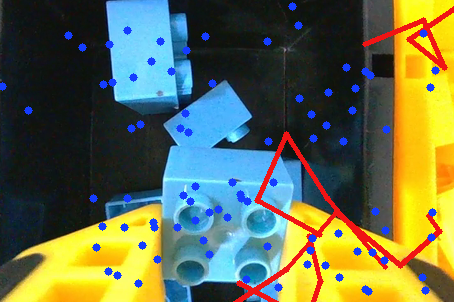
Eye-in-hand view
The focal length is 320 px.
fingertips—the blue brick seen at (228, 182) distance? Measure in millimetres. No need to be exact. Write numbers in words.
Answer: Twenty millimetres.
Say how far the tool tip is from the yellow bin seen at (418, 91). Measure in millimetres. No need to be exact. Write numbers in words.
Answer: Sixty-nine millimetres.
